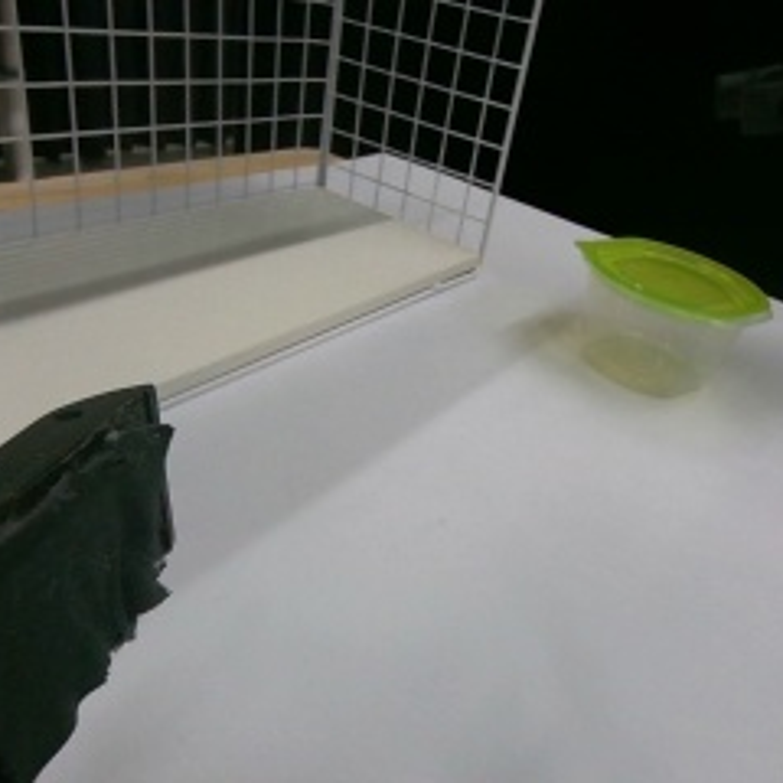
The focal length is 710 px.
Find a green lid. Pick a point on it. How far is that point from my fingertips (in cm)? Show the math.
Where the fingertips would meet: at (507, 439), depth ≈ 11.4 cm
Green lid: at (709, 282), depth ≈ 43.0 cm
Forward = object depth - fingertip depth = 43.0 - 11.4 = 31.6 cm
Right of the fingertips ≈ 15.0 cm
Down from the fingertips ≈ -7.4 cm
Distance = √(forward² + right² + down²) = √(31.6² + 15.0² + (-7.4)²) = 35.8 cm
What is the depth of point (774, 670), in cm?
25.2
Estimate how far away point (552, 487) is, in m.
0.317
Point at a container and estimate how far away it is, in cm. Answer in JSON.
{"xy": [670, 308], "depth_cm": 37.8}
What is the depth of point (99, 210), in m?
0.441
